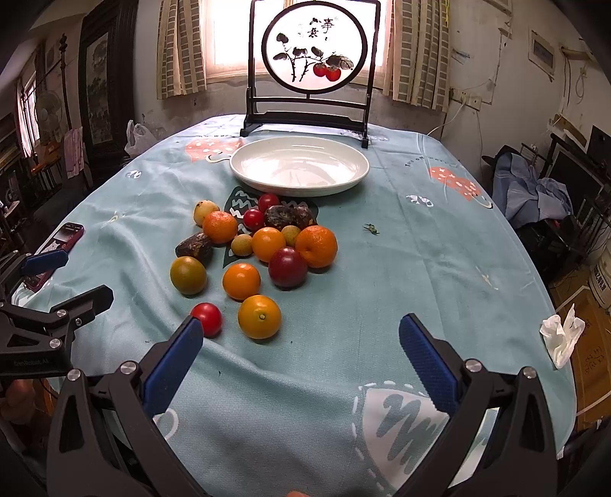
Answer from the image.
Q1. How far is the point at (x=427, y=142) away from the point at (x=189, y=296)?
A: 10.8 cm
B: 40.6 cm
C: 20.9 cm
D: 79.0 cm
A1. D: 79.0 cm

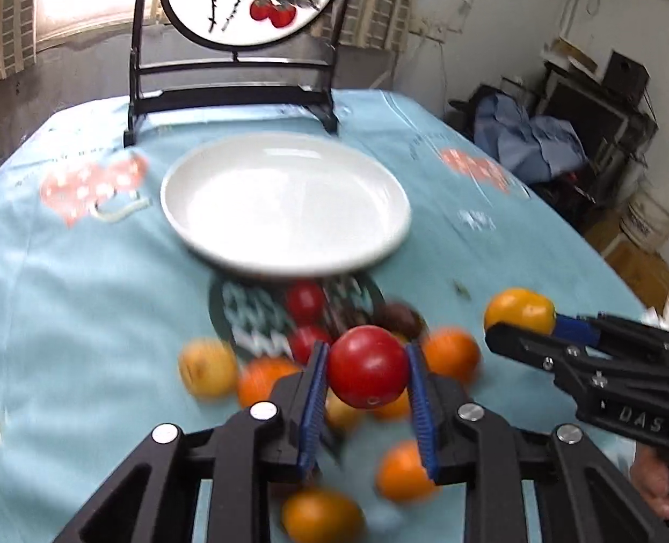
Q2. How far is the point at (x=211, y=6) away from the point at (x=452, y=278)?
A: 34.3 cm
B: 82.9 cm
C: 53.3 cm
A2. C: 53.3 cm

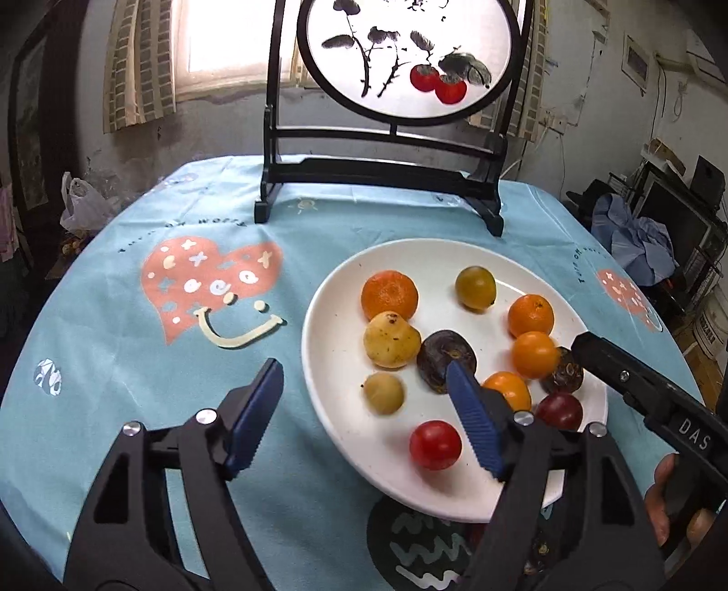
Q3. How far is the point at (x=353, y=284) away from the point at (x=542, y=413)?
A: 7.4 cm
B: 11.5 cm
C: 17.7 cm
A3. C: 17.7 cm

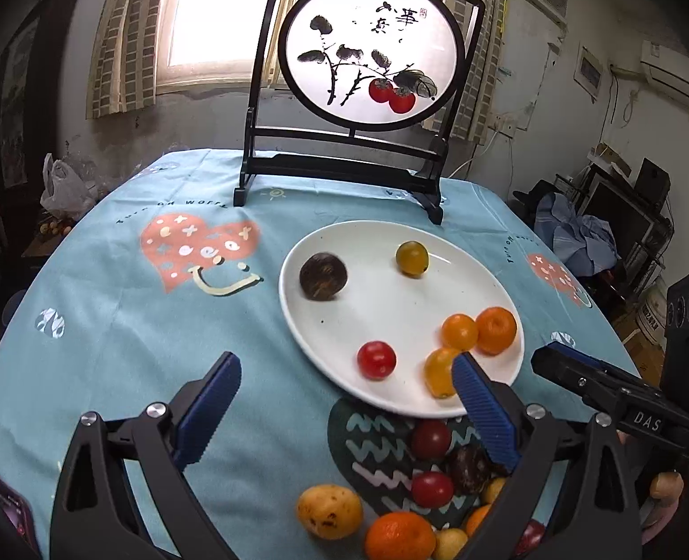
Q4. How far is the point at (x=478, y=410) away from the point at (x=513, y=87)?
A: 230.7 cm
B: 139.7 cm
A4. B: 139.7 cm

